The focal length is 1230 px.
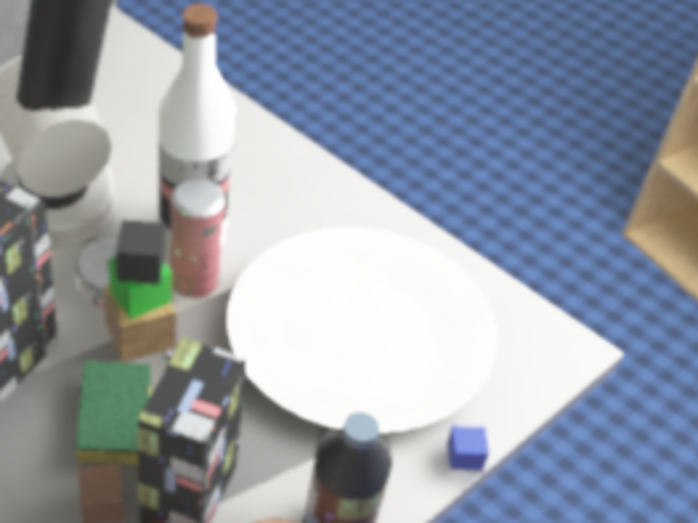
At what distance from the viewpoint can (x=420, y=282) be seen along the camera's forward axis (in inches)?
53.63

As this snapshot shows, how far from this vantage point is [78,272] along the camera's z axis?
1288mm

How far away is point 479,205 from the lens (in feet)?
8.117

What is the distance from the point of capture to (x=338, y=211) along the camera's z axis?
4.710 ft

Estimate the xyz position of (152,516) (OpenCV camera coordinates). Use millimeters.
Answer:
(-175, 234, 1112)

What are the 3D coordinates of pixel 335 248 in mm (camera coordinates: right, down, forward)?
(-16, -14, 1374)

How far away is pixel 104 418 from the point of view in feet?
3.854

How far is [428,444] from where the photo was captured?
1236mm

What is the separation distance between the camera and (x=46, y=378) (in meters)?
1.229

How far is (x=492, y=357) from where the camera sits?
1.288 metres

